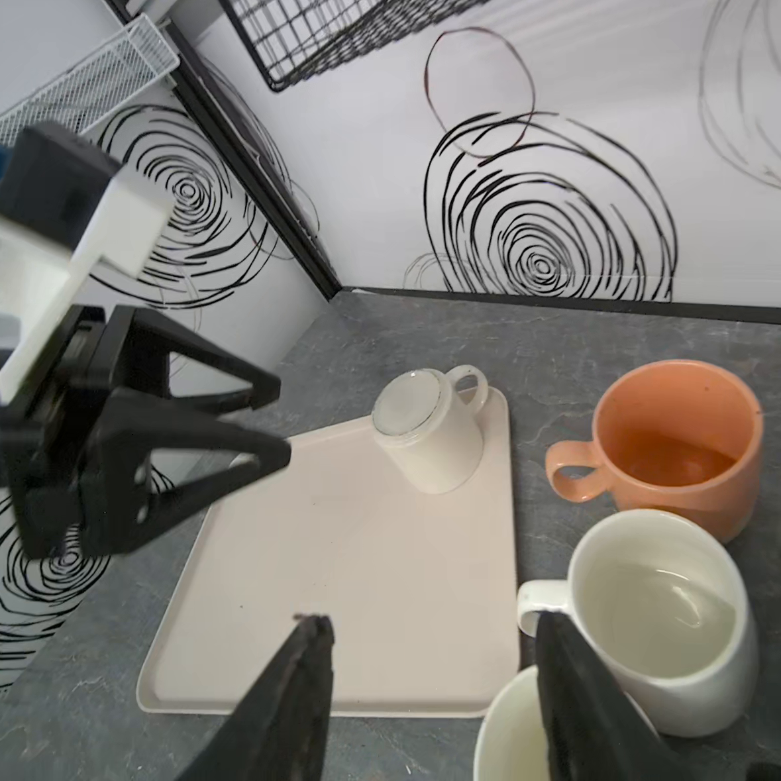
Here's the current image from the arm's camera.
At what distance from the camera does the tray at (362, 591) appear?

15.5 inches

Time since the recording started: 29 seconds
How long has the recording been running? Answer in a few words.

29 seconds

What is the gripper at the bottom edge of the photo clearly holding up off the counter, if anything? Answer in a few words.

Nothing that can be seen

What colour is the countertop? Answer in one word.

Grey

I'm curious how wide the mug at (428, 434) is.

3.9 inches

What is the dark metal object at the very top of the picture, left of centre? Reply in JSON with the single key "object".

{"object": "wire basket"}

